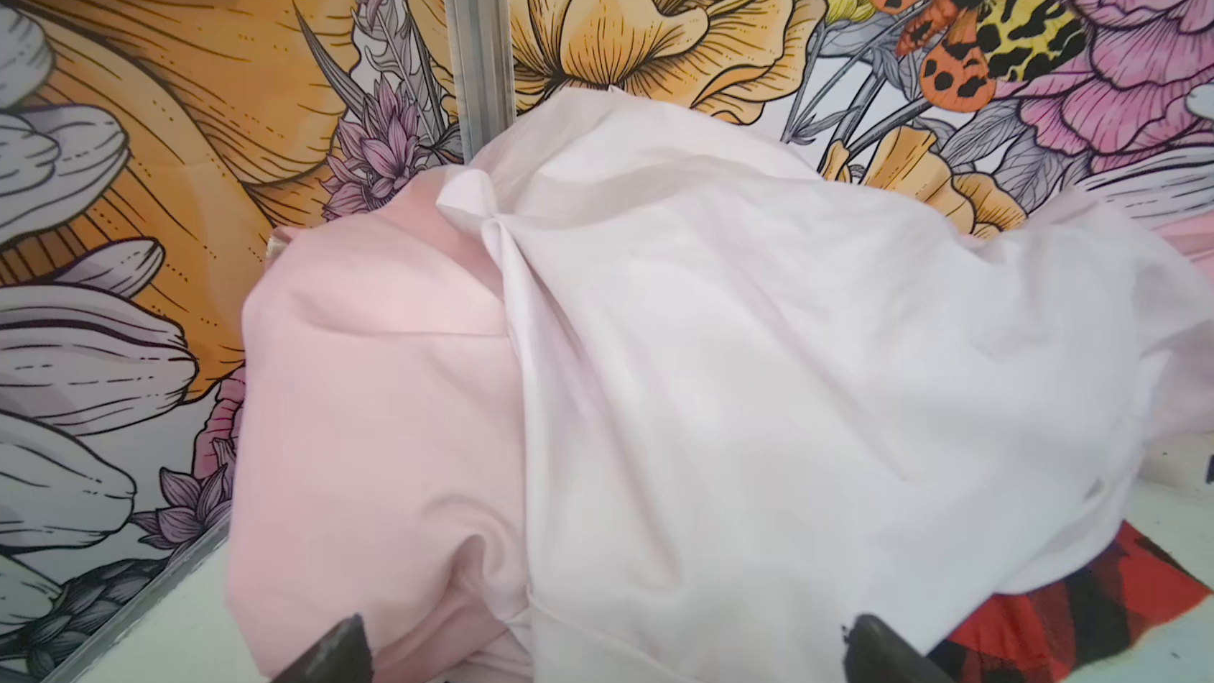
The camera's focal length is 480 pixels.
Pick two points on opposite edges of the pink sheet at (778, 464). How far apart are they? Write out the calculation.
Real size: about 30.0 cm
Edge pixels: (246, 349), (1112, 537)
Size in pixels = sqrt((1112 - 246)^2 + (537 - 349)^2) = 886 px
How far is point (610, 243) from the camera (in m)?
0.157
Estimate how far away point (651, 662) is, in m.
0.121
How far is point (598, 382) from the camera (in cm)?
13.7
